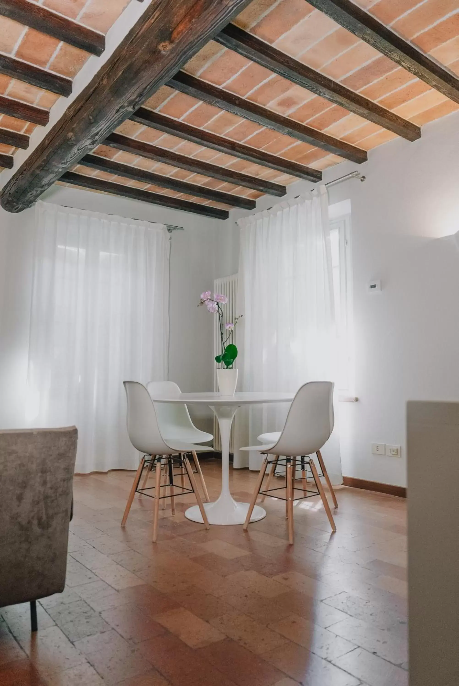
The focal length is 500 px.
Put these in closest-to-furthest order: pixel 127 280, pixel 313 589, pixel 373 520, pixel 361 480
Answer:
pixel 313 589, pixel 373 520, pixel 361 480, pixel 127 280

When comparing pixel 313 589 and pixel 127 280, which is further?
pixel 127 280

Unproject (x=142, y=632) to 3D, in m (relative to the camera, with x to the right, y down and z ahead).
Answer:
(-0.29, 0.97, 1.67)

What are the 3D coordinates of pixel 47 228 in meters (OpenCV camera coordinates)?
(-1.67, -1.06, 4.62)

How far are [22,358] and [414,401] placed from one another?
13.7ft

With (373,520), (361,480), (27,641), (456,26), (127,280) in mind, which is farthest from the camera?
(127,280)

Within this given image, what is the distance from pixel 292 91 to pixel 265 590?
288cm

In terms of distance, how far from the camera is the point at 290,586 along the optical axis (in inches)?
80.7

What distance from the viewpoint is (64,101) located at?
329cm

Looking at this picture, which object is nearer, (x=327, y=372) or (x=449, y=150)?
(x=449, y=150)

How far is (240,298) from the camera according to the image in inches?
201

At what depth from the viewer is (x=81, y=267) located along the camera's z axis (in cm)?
475

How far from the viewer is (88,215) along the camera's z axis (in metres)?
4.84

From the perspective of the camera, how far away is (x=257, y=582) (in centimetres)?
209

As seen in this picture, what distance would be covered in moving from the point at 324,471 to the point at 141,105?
2467 millimetres

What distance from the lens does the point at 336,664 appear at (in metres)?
1.49

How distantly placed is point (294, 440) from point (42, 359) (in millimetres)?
2712

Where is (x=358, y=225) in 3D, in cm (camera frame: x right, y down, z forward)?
(106, -97, 413)

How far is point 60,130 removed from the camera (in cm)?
327

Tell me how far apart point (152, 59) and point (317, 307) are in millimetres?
2409

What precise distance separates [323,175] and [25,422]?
11.3ft

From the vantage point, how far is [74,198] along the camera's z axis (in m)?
4.87

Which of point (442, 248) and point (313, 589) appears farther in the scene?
point (442, 248)
